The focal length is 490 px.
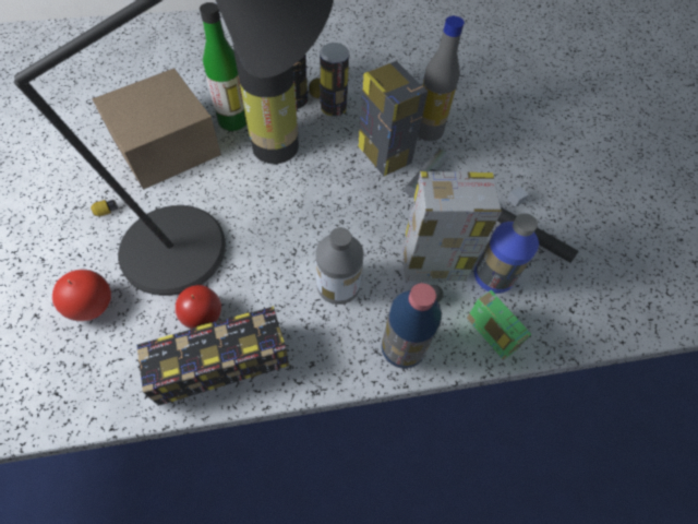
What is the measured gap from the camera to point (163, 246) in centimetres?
79.4

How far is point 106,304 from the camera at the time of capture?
72.4 cm

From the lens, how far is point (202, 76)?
1.024 m

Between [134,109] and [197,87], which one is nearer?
[134,109]

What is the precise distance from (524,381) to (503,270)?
1.063m

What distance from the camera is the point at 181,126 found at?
32.33 inches

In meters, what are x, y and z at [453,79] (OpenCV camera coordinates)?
(0.177, -0.310, 0.838)

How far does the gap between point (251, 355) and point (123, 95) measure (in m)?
0.523

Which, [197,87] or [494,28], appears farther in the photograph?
[494,28]

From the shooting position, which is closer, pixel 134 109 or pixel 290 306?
pixel 290 306

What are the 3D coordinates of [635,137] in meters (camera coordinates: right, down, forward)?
(0.571, -0.249, 0.985)

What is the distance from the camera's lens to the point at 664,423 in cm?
160.5

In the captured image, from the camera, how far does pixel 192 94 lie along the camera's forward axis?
2.822ft

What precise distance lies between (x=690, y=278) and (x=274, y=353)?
69.5cm

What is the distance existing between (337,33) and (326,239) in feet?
2.091

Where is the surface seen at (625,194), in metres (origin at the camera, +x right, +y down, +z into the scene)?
(0.508, -0.123, 0.909)

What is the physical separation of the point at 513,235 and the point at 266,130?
0.439 metres

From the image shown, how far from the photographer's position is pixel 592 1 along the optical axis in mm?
1215

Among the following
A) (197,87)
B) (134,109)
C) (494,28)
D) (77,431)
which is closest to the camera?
(77,431)

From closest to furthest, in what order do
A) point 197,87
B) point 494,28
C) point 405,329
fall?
point 405,329 < point 197,87 < point 494,28

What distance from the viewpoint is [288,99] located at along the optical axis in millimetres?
804

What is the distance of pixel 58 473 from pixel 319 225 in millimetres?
1223

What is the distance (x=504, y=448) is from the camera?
1.545 m
